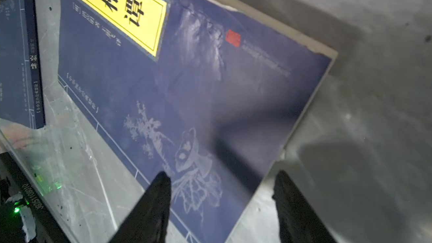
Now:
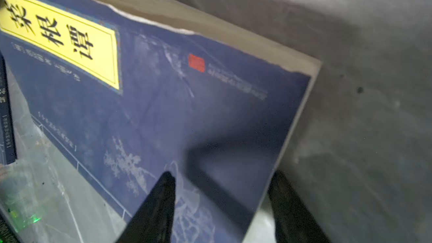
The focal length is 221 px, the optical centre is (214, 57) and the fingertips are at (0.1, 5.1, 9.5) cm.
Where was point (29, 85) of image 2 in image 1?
[69, 46]
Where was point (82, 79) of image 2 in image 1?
[122, 44]
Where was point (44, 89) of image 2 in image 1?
[82, 51]
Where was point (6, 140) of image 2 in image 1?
[36, 105]
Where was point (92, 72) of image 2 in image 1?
[134, 38]
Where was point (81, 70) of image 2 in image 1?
[125, 35]
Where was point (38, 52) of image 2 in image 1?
[91, 15]
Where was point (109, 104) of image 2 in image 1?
[141, 70]
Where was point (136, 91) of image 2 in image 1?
[172, 60]
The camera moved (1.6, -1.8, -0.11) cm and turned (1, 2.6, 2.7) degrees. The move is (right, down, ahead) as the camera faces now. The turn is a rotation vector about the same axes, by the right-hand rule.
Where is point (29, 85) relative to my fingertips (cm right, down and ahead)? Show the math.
In image 1: (69, 46)
Lens distortion: small, but non-square pixels can throw off triangulation
Depth ≈ 17.0 cm
Right of the camera ≈ -14.4 cm
Down from the camera ≈ 2.0 cm
Offset = (right, down, depth) − fingertips = (-14.4, 2.0, 17.0) − (0.1, 5.1, 9.5) = (-14.5, -3.1, 7.5) cm
Between the fingers? no
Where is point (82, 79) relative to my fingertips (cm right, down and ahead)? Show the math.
In image 1: (122, 44)
Lens distortion: small, but non-square pixels can throw off triangulation
Depth ≈ 13.2 cm
Right of the camera ≈ -8.0 cm
Down from the camera ≈ 1.2 cm
Offset = (right, down, depth) − fingertips = (-8.0, 1.2, 13.2) − (0.1, 5.1, 9.5) = (-8.1, -3.9, 3.7) cm
Between the fingers? no
